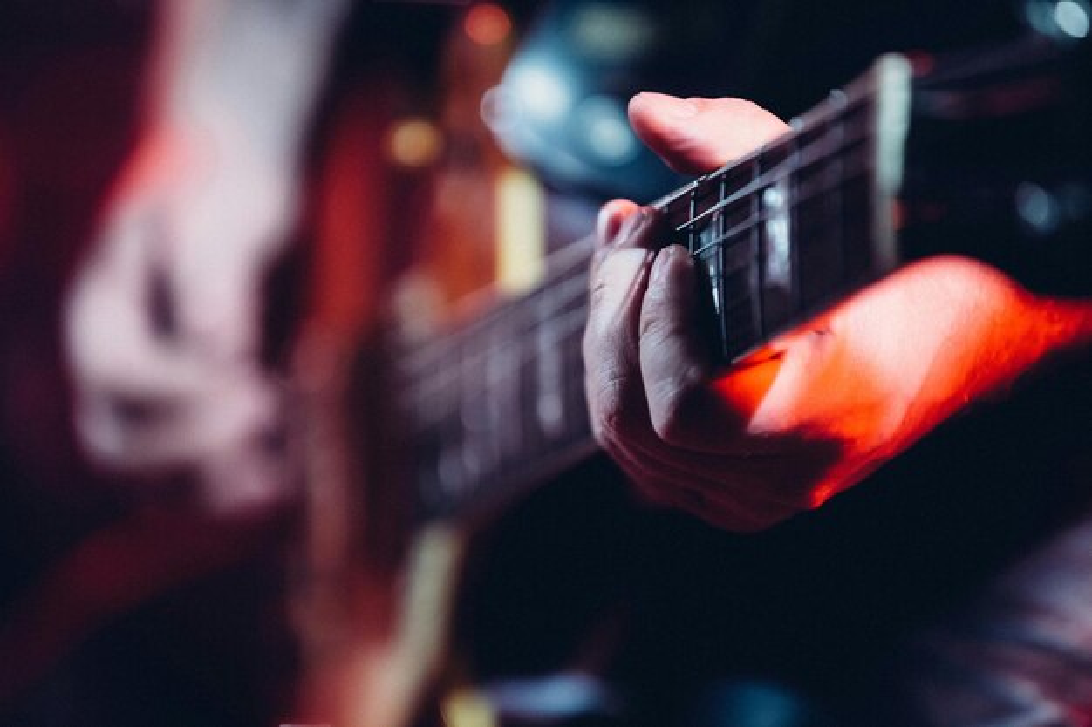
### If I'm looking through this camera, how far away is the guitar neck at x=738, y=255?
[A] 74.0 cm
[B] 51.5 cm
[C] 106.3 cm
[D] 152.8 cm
[A]

